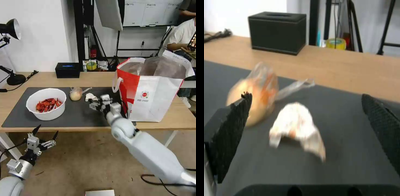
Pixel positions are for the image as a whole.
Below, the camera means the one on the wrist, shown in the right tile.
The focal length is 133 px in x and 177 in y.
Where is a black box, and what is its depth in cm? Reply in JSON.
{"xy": [278, 33], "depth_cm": 48.1}
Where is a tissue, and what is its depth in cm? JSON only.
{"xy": [296, 128], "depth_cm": 19.8}
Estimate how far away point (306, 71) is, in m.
0.394
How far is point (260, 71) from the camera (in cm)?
24.6
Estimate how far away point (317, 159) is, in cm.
19.9
